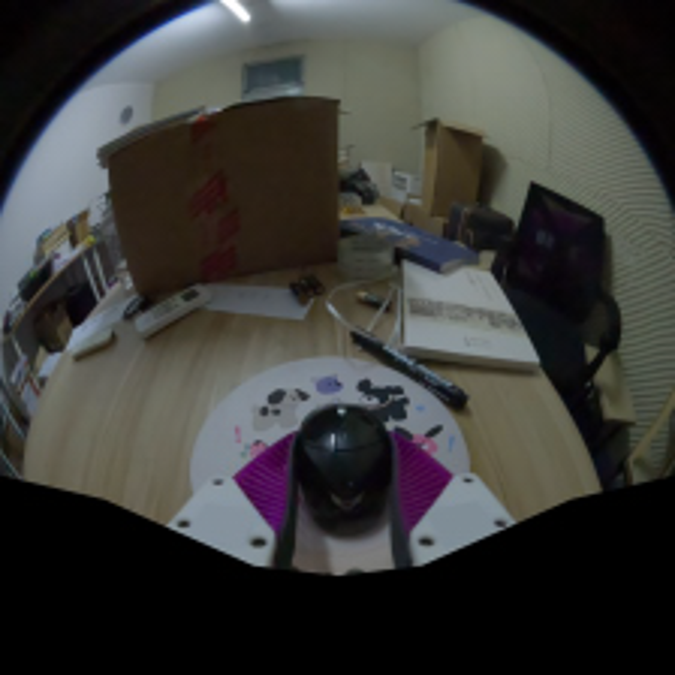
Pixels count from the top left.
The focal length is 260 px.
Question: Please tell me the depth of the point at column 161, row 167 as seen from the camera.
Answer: 28.0 cm

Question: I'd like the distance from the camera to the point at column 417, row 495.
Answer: 8.7 cm

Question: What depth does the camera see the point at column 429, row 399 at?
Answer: 23.3 cm

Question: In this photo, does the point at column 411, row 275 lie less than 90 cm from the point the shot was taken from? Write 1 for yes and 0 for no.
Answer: 1

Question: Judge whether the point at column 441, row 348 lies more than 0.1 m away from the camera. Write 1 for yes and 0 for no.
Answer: 1

